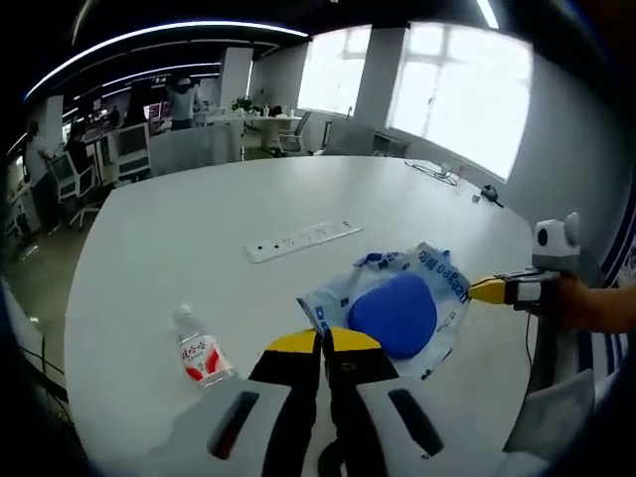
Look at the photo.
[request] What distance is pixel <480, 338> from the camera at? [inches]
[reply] ~11.2 in
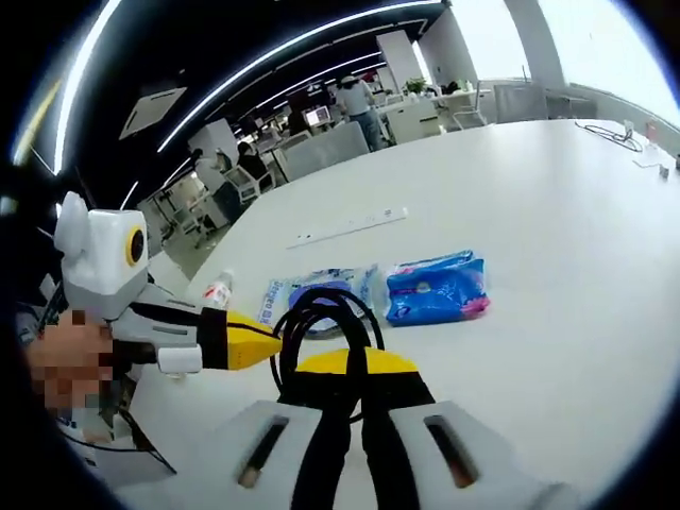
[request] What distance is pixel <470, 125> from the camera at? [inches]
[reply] ~82.1 in
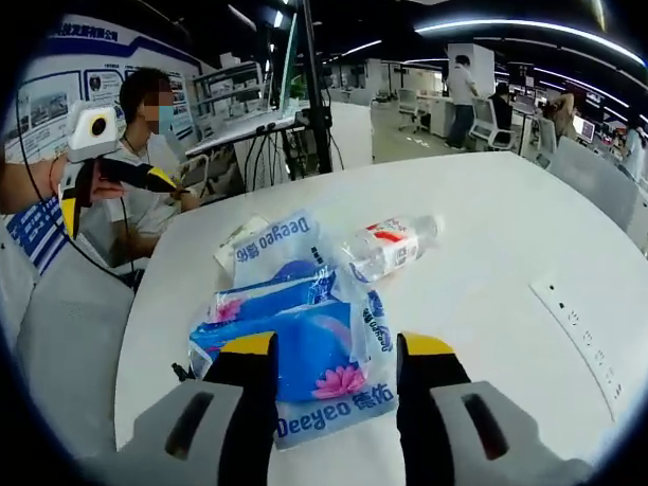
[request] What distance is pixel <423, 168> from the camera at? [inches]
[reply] ~19.7 in
